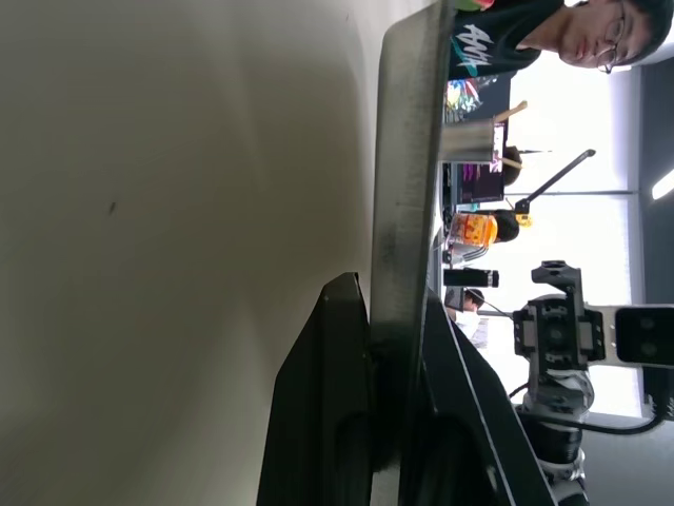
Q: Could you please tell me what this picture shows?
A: A black gripper holds a flat metal blade-like object close to a pale surface, with a person in glasses, a robot arm and an office-like room in the background, all turned sideways.
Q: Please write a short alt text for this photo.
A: Sideways view of a black gripper holding a flat metal piece in a busy workspace.
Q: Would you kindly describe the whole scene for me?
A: The view is rotated, with a plain pale surface filling the left side and a black gripper holding a flat metal piece in the middle. On the right are a person wearing glasses and a dark shirt, a screen, a clear container with an orange lid or contents, and a robot arm. Bright windows light the room from behind.
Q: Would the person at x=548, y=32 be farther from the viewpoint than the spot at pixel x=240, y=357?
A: Yes
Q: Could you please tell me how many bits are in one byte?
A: Eight bits
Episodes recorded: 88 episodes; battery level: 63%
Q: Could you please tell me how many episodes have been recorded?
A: 88 episodes have been recorded.
